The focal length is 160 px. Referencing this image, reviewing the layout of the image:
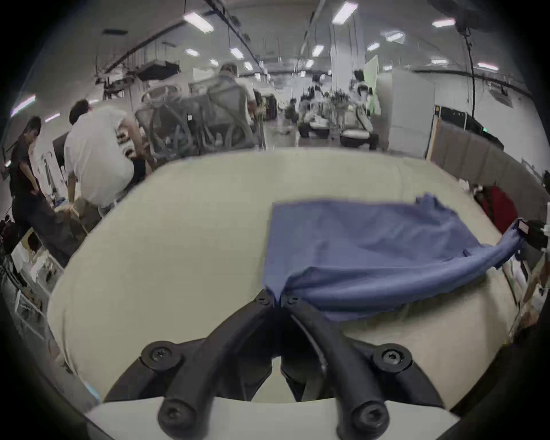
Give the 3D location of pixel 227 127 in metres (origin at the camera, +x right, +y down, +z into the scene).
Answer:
(-0.368, -0.723, 1.102)

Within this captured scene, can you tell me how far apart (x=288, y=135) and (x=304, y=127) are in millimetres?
670

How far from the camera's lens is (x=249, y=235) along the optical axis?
1.179ft

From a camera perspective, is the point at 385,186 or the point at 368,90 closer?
the point at 385,186

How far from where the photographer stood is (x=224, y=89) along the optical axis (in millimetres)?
815

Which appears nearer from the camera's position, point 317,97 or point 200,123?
point 200,123

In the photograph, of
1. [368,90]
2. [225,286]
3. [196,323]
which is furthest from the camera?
[368,90]

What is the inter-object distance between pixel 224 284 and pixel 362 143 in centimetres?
308.5

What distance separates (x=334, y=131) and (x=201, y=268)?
3.89 metres

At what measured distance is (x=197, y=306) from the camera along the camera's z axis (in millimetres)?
231

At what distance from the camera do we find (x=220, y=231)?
37.6cm

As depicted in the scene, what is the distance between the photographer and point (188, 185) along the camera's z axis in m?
0.61

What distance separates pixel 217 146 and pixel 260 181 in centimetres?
87.8

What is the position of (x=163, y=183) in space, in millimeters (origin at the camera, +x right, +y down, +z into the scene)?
(-564, -188, 686)

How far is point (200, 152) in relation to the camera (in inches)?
61.29

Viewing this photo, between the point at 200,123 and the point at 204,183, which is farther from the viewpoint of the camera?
the point at 200,123

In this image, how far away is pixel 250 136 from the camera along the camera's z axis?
4.104 ft

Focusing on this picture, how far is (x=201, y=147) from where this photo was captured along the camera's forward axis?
1.43m

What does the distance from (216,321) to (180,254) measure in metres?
0.18

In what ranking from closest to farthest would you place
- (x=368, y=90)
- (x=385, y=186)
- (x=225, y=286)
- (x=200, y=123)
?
(x=225, y=286), (x=385, y=186), (x=200, y=123), (x=368, y=90)

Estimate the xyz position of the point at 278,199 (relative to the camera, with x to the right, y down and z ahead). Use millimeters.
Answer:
(9, -61, 466)

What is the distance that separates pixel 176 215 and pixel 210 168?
0.38 m

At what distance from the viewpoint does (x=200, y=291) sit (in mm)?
254
